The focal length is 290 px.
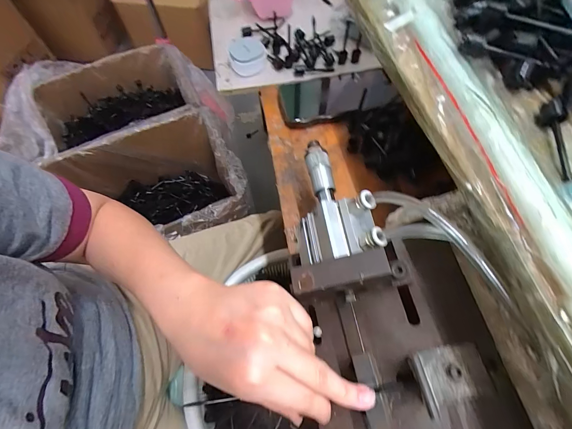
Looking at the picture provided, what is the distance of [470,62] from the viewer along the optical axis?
0.228m

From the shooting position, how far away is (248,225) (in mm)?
543

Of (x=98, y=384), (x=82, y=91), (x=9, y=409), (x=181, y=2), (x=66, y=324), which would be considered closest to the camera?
(x=9, y=409)

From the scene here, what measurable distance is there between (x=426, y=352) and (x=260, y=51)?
0.430 metres

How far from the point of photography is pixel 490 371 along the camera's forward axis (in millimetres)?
214

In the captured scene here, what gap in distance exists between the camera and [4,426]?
19.5 cm

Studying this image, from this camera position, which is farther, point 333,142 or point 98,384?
point 333,142

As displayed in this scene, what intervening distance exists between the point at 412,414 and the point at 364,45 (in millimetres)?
463

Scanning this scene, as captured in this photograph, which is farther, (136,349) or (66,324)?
(136,349)

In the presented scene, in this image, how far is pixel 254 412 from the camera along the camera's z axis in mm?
399

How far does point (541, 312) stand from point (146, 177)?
919mm

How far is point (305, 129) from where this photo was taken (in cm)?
39.6

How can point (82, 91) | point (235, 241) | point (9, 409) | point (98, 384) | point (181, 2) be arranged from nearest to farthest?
point (9, 409)
point (98, 384)
point (235, 241)
point (82, 91)
point (181, 2)

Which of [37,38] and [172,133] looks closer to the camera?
[172,133]

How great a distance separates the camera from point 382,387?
0.687 ft

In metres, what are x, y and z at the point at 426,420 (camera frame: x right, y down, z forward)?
(0.104, 0.152, 0.217)

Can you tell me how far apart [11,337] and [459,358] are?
0.320 meters

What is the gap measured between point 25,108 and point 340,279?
37.23 inches

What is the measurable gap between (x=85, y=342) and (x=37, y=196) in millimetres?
156

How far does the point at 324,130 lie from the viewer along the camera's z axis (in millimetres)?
395

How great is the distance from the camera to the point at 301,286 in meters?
0.214

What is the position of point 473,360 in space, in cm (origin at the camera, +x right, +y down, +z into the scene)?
(13.7, 10.8, 21.6)

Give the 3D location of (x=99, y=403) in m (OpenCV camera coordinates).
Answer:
(-0.186, 0.189, 0.292)
